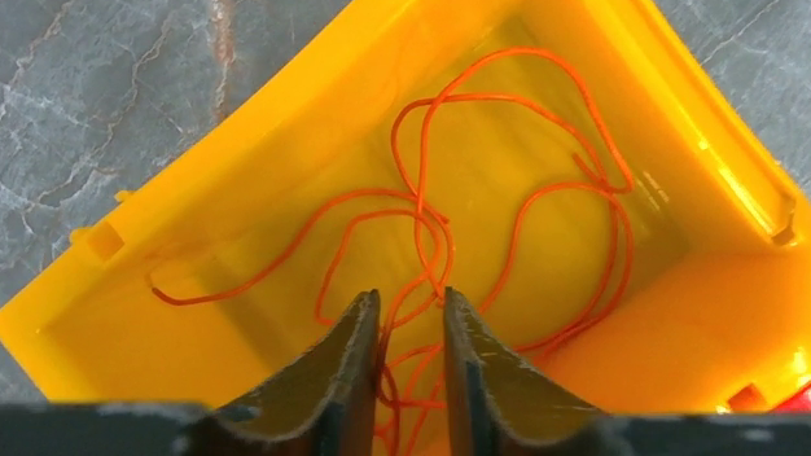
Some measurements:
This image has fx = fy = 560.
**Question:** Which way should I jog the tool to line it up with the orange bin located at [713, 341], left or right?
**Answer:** Right.

